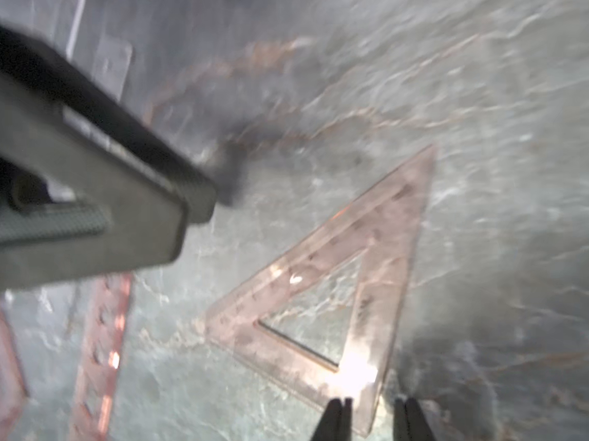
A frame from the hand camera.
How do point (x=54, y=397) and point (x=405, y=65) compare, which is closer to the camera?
Point (x=405, y=65) is closer to the camera.
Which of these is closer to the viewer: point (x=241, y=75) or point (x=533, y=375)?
Point (x=533, y=375), I think.
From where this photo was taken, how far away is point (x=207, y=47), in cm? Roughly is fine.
It's 17 cm away.
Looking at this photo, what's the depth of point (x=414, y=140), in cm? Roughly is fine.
I'd estimate 10 cm.
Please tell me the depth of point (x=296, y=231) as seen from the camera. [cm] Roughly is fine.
I'd estimate 13 cm.
